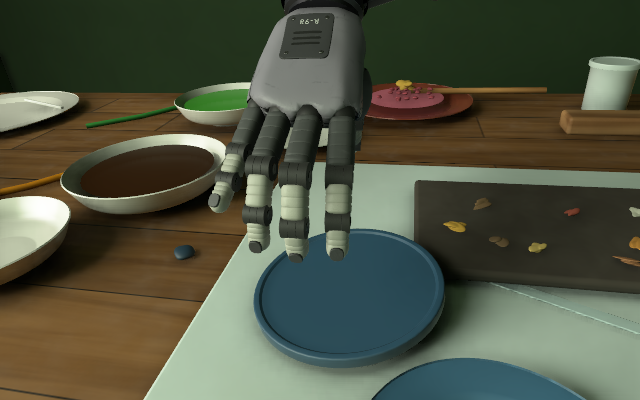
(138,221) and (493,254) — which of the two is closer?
(493,254)

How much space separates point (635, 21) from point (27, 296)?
3150 millimetres

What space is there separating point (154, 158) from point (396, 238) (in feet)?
1.243

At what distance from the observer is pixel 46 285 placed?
42.5 cm

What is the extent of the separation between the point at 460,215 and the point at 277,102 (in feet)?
0.860

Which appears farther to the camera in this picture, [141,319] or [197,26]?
[197,26]

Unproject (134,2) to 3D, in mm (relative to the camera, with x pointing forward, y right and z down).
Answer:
(2988, -1284, -1367)

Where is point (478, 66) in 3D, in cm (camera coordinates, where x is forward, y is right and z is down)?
(275.9, 101.3, -85.3)

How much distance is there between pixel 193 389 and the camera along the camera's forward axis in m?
0.297

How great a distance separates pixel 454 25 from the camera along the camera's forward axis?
8.769 ft

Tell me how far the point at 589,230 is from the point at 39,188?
0.699m

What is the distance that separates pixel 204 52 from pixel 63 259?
113.31 inches

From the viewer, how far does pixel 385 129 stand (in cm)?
77.1

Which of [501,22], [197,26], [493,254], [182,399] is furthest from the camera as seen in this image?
[197,26]

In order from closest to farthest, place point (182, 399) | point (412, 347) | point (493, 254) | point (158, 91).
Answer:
point (182, 399)
point (412, 347)
point (493, 254)
point (158, 91)

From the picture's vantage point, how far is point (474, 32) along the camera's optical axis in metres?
2.670

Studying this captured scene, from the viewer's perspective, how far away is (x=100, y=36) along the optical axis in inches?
124.23

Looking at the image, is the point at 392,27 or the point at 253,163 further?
the point at 392,27

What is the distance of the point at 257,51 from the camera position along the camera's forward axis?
298.6 centimetres

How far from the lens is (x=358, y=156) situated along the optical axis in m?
0.670

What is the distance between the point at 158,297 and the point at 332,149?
0.247 m

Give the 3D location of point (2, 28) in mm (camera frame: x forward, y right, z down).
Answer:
(3277, -2410, -1302)

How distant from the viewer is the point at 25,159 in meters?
0.729
